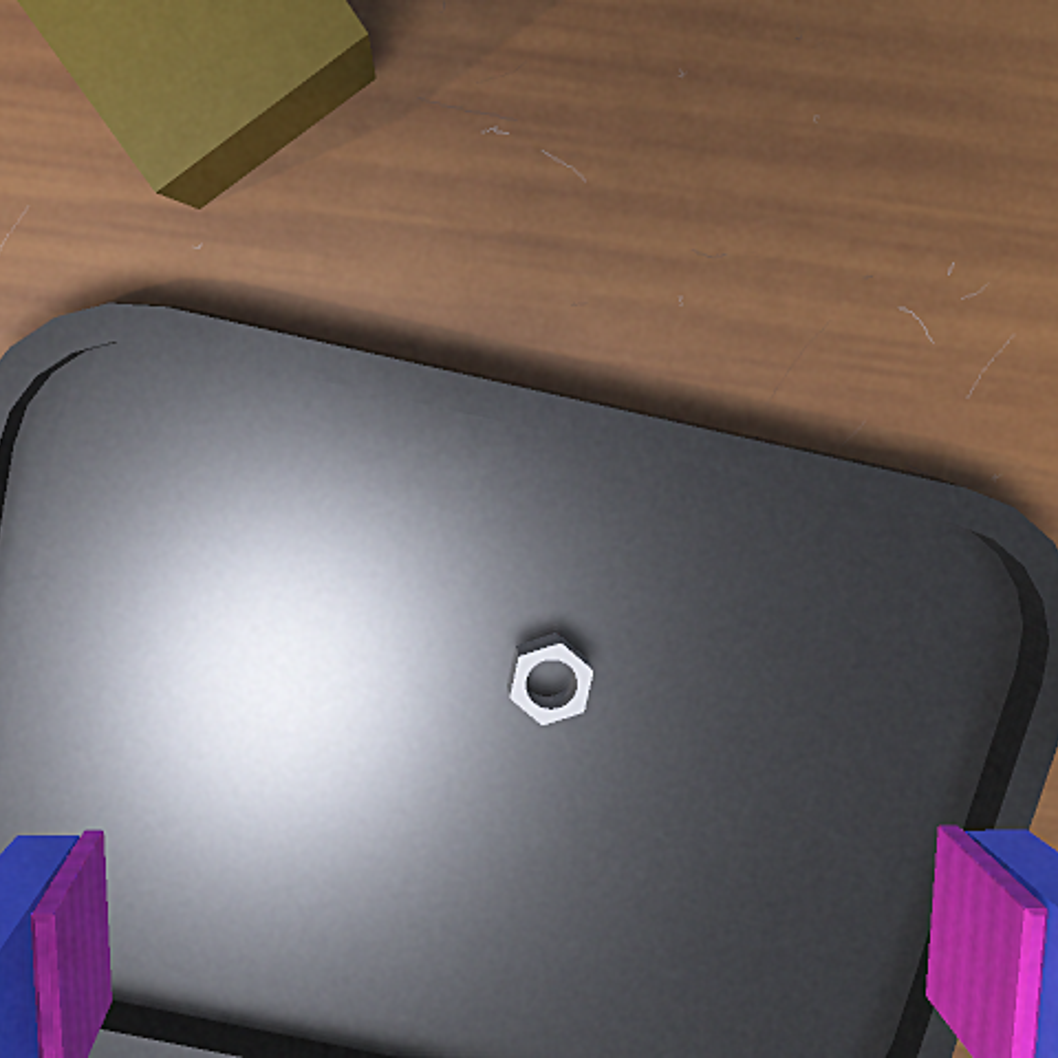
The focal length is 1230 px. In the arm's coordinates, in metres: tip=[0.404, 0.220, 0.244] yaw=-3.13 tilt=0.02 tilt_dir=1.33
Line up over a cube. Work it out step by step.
Cube: at (208, 78)
Going straight down, the gripper lands at: (458, 553)
Error right in the image ≈ -0.044 m
Error up in the image ≈ 0.090 m
Image right, in the arm's axes = (cos(yaw), sin(yaw)) = (cos(-3.13), sin(-3.13)) = (-1.000, -0.012)
Image up, in the arm's axes = (-sin(yaw), cos(yaw)) = (0.012, -1.000)
Move = error right * image right + error up * image up = -0.044 * (-1.000, -0.012) + 0.090 * (0.012, -1.000) = (0.045, -0.089) m
Target = tip + move = (0.404, 0.220) + (0.045, -0.089) = (0.449, 0.131) m
Distance to move = sqrt(0.045^2 + (-0.089)^2) = 0.100 m
Already lined up (within 0.02 m)? 0.100 >= 0.02, so no
